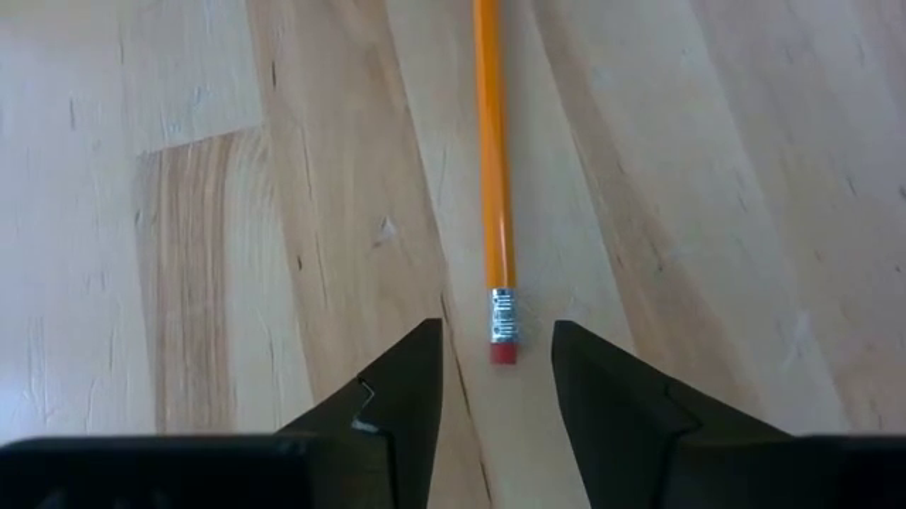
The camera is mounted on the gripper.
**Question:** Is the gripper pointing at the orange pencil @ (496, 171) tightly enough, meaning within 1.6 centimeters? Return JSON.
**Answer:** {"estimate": false}

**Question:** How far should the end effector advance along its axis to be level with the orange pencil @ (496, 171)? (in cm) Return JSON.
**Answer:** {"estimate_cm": 3.3}

